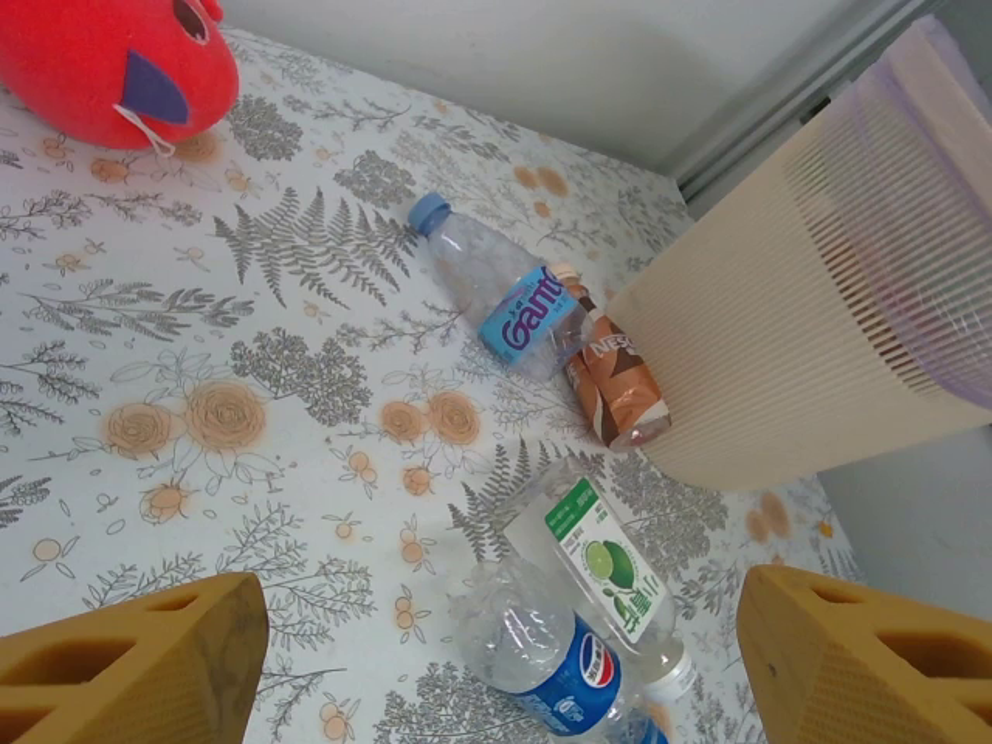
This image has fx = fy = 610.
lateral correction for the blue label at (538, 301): Right.
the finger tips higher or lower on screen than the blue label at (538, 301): Lower.
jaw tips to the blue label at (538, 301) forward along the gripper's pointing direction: 33 cm.
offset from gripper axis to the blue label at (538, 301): Right by 3 cm, down by 6 cm.
